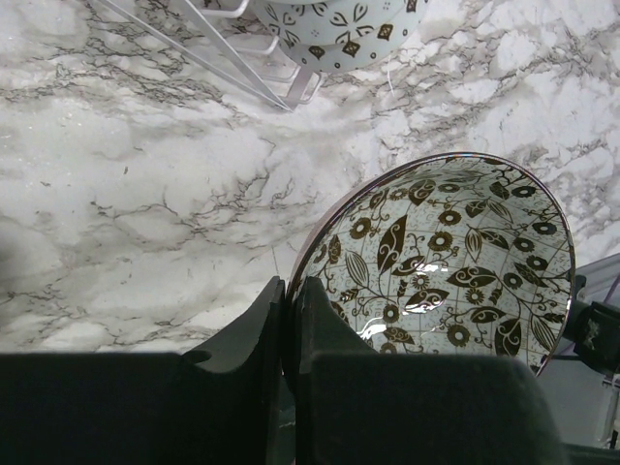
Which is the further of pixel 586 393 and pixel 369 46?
pixel 586 393

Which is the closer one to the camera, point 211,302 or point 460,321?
point 460,321

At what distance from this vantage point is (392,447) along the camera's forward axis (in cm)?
2.9

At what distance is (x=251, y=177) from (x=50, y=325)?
0.21 metres

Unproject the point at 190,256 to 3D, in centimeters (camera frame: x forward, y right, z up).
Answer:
(34.2, -11.1, -1.7)

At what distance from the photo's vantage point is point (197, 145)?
320mm

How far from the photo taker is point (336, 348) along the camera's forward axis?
7.9 centimetres

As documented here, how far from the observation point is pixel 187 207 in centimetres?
33.0

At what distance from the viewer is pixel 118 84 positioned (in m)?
0.28

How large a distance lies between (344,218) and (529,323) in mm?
96

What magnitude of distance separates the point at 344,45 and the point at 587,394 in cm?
85.2

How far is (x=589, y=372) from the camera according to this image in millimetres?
724

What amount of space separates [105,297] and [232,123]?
184mm

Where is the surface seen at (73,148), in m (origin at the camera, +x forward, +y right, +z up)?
(0.281, -0.180, 0.066)

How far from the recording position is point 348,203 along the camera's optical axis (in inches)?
4.99

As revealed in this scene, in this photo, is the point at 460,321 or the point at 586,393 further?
the point at 586,393

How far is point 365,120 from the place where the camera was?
385 mm
